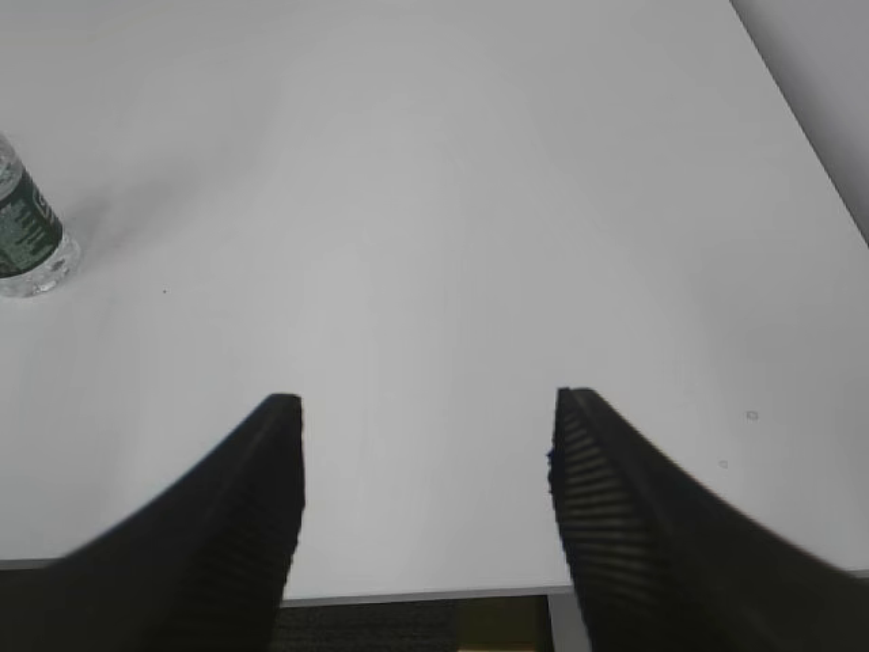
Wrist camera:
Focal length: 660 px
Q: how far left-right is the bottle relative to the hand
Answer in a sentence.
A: Seen from the wrist camera, the bottle is offset from the fingertips by 23.4 cm to the left.
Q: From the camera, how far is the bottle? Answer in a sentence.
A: The bottle has a depth from the camera of 40.8 cm.
